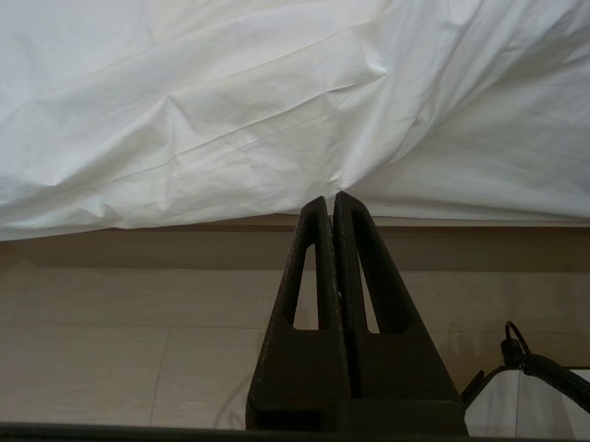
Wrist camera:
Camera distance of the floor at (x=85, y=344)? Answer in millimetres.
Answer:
813 mm
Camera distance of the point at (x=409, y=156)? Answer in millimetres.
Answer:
447 mm
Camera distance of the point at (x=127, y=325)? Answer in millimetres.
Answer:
832 mm
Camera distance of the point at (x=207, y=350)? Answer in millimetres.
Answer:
793 mm
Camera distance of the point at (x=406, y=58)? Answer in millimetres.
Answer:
285 mm
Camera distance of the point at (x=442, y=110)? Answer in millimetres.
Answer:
318 mm
